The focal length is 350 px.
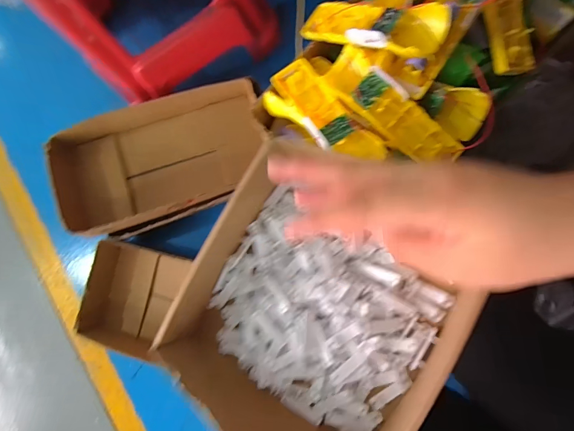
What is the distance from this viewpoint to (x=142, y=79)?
689 millimetres

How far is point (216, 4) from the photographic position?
2.074 feet

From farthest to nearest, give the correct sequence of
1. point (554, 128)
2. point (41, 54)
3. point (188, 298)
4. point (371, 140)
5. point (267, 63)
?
1. point (41, 54)
2. point (267, 63)
3. point (554, 128)
4. point (371, 140)
5. point (188, 298)

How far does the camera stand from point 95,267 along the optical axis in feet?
2.433

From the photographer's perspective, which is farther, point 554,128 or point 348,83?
point 554,128

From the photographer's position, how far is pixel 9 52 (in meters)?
1.087

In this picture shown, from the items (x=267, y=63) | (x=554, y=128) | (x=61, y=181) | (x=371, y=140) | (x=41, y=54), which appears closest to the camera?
(x=371, y=140)

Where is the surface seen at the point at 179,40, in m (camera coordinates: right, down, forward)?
(-0.194, -0.318, 0.642)

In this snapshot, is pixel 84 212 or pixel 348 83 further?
pixel 84 212

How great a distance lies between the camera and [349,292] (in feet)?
0.954

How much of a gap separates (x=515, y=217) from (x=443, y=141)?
24.1cm

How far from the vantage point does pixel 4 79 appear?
1052mm

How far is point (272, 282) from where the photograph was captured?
31.2cm

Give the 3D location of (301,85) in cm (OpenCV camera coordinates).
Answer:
(1.7, -14.8, 40.2)

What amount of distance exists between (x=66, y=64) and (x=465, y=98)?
135.3cm

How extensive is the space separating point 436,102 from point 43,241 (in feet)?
2.983

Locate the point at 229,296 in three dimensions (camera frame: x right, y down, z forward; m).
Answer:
(-0.054, 0.076, 0.330)

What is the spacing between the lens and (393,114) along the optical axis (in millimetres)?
356

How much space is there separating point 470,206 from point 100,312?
809 mm

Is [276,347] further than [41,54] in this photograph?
No

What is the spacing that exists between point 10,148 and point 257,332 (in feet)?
3.179

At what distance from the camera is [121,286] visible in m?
0.781

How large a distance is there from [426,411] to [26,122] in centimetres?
123.4
